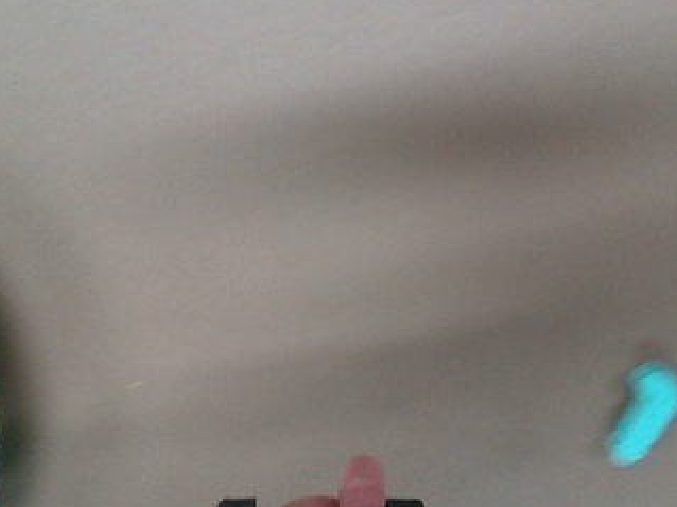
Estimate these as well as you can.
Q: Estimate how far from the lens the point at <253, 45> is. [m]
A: It's roughly 0.240 m from the lens.
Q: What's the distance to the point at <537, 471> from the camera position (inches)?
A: Somewhere near 10.8 in.
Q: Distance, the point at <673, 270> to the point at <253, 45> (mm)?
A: Straight line: 144 mm.
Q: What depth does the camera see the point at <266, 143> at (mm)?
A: 249 mm, roughly.
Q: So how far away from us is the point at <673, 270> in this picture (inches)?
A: Depth: 9.8 in.
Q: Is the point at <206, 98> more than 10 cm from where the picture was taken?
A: Yes.
